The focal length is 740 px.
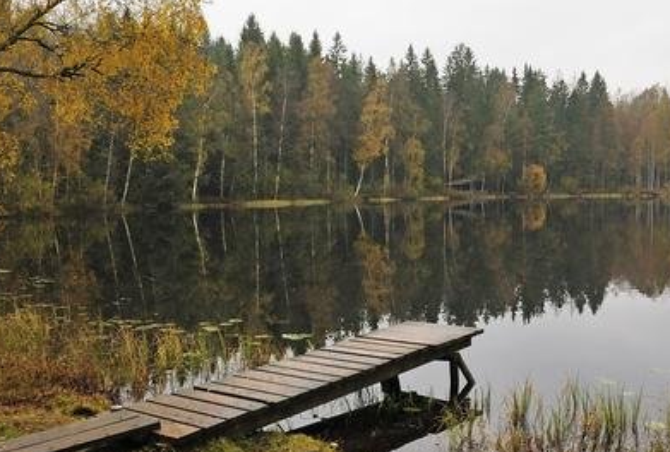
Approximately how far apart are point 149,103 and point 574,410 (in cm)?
880

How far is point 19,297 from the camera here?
21.6 metres

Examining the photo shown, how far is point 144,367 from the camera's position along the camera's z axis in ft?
43.4

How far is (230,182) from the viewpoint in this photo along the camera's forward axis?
2754 inches

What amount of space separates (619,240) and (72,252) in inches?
1139

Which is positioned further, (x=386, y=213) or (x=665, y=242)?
(x=386, y=213)

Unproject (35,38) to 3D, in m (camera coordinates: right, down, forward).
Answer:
(-5.11, -3.19, 12.88)

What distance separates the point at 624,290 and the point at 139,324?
53.3 feet

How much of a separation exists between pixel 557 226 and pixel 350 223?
14411mm

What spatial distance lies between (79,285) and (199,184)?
44942 mm

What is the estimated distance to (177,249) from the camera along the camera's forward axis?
35928 mm

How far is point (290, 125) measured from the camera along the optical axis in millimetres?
73818

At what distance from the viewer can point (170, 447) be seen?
8.06 metres

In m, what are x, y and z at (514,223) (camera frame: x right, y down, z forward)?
(13.20, -0.15, 54.63)

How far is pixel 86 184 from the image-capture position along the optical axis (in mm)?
59300

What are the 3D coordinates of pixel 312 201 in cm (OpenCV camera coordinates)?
(-231, -251, 7699)

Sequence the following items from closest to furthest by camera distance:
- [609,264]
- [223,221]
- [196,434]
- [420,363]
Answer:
[196,434] → [420,363] → [609,264] → [223,221]

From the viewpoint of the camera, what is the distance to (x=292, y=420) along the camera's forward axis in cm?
1153

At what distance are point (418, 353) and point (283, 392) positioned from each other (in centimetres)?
332

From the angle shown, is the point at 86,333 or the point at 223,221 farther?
the point at 223,221

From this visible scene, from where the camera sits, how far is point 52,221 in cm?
5219

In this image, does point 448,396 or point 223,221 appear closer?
point 448,396

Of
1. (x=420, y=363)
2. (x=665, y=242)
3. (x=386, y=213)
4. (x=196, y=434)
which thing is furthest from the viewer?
(x=386, y=213)
